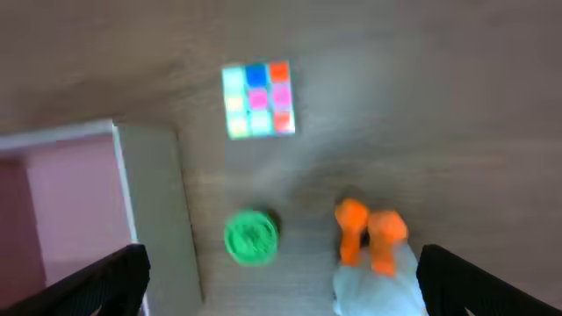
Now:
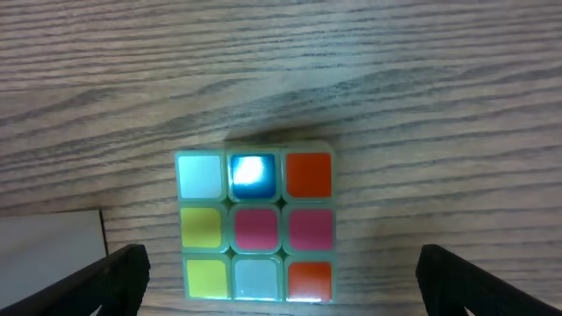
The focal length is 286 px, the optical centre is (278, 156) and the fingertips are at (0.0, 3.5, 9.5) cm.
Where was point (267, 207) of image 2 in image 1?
[262, 89]
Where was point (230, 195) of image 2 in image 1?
[247, 86]
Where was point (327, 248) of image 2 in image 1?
[288, 106]
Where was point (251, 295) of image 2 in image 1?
[258, 130]
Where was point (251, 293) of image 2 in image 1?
[258, 130]
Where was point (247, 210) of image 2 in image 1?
[254, 91]
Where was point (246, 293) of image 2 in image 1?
[256, 130]
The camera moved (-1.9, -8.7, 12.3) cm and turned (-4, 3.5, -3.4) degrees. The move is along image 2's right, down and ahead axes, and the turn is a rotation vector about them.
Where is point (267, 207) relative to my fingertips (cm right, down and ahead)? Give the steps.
In image 1: (262, 89)
Lens distortion: small
Corrected for the turn = (262, 89) rotated by (4, -3.5, 3.4) degrees = (249, 66)
Parallax in y = 66 - 207 = -141 px
Pixels from centre = 66 - 156 = -90 px
Depth = (focal length * move down - pixels from centre * move ahead) / parallax = (286 * (-8.7) - (-90) * 12.3) / (-141) = (-2488.2 - (-1107)) / (-141) = -1381.2 / (-141) = 9.8 cm
Right of the camera = (x - centre x) * depth / focal length = (267 - 278) * 9.8 / 286 = -0.4 cm
Down from the camera = (y - centre y) * depth / focal length = (207 - 156) * 9.8 / 286 = 1.7 cm
From the fingertips = (right, down, depth) - fingertips = (-0.4, 1.7, 9.8) - (0.0, 3.5, 9.5) = (-0.4, -1.8, 0.3) cm
Is that point where the fingertips would close? maybe
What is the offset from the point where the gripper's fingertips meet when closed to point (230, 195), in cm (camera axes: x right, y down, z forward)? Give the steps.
In image 1: (247, 86)
Lens distortion: small
Corrected for the turn = (247, 86) rotated by (4, -3.5, 3.4) degrees = (233, 61)
Parallax in y = 61 - 195 = -134 px
Pixels from centre = 61 - 156 = -95 px
Depth = (focal length * move down - pixels from centre * move ahead) / parallax = (286 * (-8.7) - (-95) * 12.3) / (-134) = (-2488.2 - (-1168.5)) / (-134) = -1319.7 / (-134) = 9.8 cm
Right of the camera = (x - centre x) * depth / focal length = (230 - 278) * 9.8 / 286 = -1.6 cm
Down from the camera = (y - centre y) * depth / focal length = (195 - 156) * 9.8 / 286 = 1.3 cm
From the fingertips = (right, down, depth) - fingertips = (-1.6, 1.3, 9.8) - (0.0, 3.5, 9.5) = (-1.6, -2.2, 0.3) cm
Is that point where the fingertips would close? no
